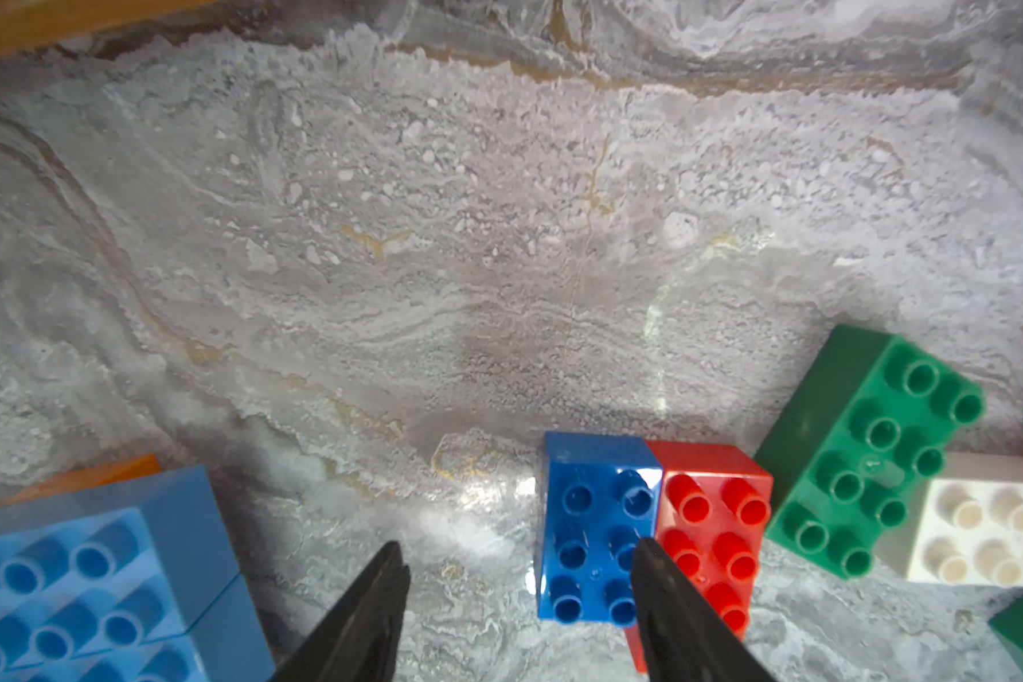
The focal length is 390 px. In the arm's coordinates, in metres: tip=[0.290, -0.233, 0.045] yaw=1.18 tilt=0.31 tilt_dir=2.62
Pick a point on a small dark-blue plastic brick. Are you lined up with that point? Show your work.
Small dark-blue plastic brick: at (595, 532)
Going straight down, the gripper lands at: (517, 484)
Offset right in the picture ≈ 0.021 m
Offset up in the picture ≈ -0.004 m
Picture right, in the arm's axes = (cos(yaw), sin(yaw)) = (cos(1.18), sin(1.18)) = (0.381, 0.925)
Picture up, in the arm's axes = (-sin(yaw), cos(yaw)) = (-0.925, 0.381)
Move = offset right × picture right + offset up × picture up = 0.021 × (0.381, 0.925) + (-0.004) × (-0.925, 0.381) = (0.012, 0.018) m
Goal = tip + move = (0.290, -0.233) + (0.012, 0.018) = (0.302, -0.215) m
Distance to move = √(0.012² + 0.018²) = 0.022 m
Lined up (within 0.02 m)? 0.022 ≥ 0.02, so no
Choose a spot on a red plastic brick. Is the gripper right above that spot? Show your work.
Red plastic brick: at (713, 517)
Going straight down, the gripper lands at: (517, 484)
Offset right in the picture ≈ 0.056 m
Offset up in the picture ≈ -0.001 m
Picture right, in the arm's axes = (cos(yaw), sin(yaw)) = (cos(1.18), sin(1.18)) = (0.381, 0.925)
Picture up, in the arm's axes = (-sin(yaw), cos(yaw)) = (-0.925, 0.381)
Move = offset right × picture right + offset up × picture up = 0.056 × (0.381, 0.925) + (-0.001) × (-0.925, 0.381) = (0.022, 0.051) m
Goal = tip + move = (0.290, -0.233) + (0.022, 0.051) = (0.312, -0.182) m
Distance to move = √(0.022² + 0.051²) = 0.056 m
Lined up (within 0.02 m)? 0.056 ≥ 0.02, so no
